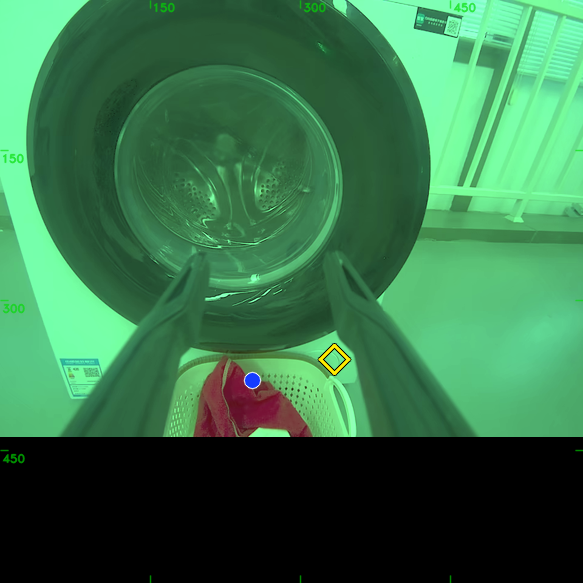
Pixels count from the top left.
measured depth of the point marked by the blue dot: 551 millimeters
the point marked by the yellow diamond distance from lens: 580 millimeters
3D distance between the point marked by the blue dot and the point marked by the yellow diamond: 166 millimeters
